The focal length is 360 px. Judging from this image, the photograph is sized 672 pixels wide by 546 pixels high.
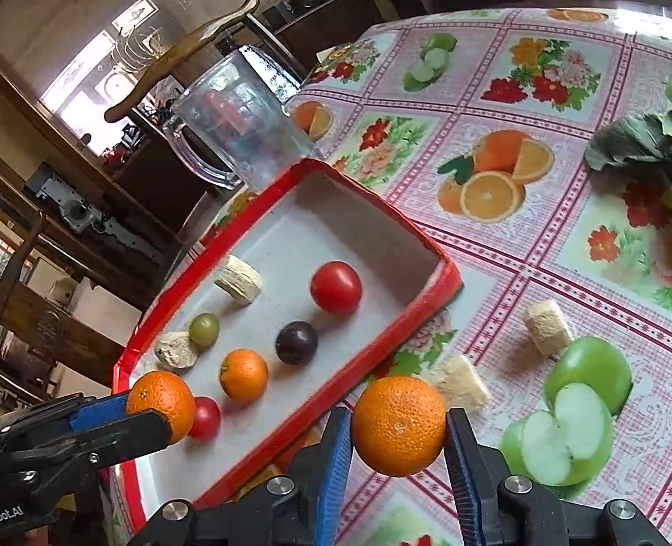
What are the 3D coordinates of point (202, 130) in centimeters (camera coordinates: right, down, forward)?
(-12.5, -13.2, 29.4)

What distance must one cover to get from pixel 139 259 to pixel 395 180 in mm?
1273

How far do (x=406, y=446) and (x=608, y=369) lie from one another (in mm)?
108

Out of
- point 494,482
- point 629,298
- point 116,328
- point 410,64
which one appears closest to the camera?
point 494,482

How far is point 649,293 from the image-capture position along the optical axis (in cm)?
13.0

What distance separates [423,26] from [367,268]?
1.036ft

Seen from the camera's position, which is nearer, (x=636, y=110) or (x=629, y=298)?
(x=629, y=298)

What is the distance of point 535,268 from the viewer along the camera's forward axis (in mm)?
174

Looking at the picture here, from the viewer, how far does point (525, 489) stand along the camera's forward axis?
0.064m

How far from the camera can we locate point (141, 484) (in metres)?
0.236

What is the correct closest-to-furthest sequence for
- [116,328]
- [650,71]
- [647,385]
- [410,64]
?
[647,385] → [650,71] → [410,64] → [116,328]

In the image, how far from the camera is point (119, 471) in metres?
0.236

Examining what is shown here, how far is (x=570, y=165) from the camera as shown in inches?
7.63

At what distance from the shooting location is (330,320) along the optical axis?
23.1cm

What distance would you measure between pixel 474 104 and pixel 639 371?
0.805 ft

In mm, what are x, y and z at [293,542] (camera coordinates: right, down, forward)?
(-12, 56, 59)

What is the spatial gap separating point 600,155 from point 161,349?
0.362m

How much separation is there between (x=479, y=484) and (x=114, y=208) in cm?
144.1

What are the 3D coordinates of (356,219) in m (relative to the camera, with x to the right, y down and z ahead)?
(0.015, -0.041, 0.269)

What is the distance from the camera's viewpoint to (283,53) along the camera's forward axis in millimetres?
797

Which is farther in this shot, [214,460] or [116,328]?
[116,328]

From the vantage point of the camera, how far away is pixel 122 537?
23.5 cm

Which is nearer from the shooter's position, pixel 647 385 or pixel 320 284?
pixel 647 385
